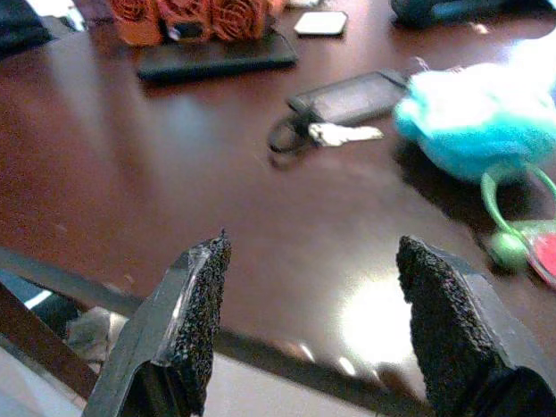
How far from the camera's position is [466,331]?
0.072 metres

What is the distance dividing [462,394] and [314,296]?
0.110 meters

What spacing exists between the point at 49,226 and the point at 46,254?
0.025m

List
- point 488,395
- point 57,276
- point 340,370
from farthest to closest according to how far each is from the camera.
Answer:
point 57,276, point 340,370, point 488,395

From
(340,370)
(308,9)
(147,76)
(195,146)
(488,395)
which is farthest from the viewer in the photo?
(308,9)

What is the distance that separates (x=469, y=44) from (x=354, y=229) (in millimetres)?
364

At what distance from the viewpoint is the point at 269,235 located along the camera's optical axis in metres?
0.217

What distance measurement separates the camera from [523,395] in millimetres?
65

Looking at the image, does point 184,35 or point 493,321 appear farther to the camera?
point 184,35

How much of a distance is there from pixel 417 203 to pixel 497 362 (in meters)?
0.167

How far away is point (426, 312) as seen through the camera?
92 mm

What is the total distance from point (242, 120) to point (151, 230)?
14.1 cm

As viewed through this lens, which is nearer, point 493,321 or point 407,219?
point 493,321

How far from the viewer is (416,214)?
216mm

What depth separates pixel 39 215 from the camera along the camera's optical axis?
0.242 metres

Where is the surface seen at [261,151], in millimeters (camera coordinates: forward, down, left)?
(282, -44, 13)

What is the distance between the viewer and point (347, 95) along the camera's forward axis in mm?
326

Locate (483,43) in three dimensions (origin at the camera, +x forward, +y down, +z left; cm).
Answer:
(43.8, -20.3, -25.2)

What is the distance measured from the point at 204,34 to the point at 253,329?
41.7cm

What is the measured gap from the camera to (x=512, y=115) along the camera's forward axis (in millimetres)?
191

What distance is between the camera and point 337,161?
26.4 cm

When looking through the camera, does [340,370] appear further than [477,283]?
Yes

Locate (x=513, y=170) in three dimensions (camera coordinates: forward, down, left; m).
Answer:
(0.203, -0.022, -0.134)
